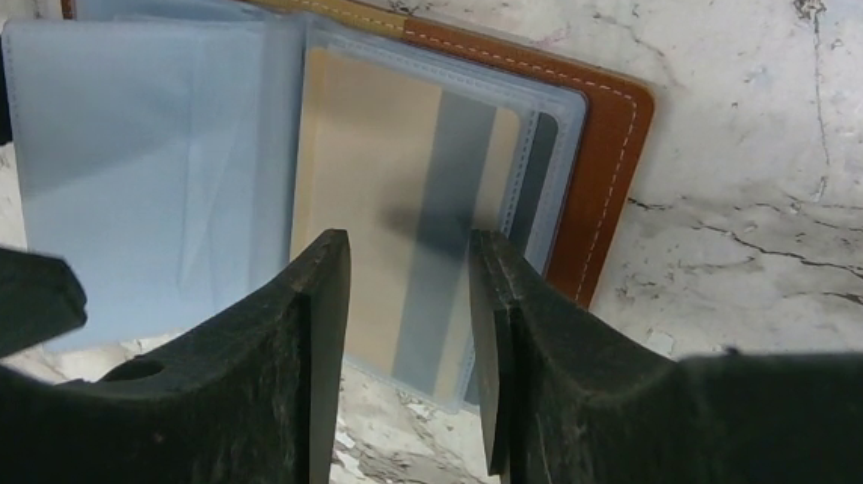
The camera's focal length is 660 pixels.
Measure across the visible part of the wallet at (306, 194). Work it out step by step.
True span ≈ 13.2 cm
Edges: (12, 129), (602, 261)
Apparent span = √((602 - 12)² + (261 - 129)²) = 605 px
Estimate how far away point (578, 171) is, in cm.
14.1
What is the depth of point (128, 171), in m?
0.152
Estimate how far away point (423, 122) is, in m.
0.147
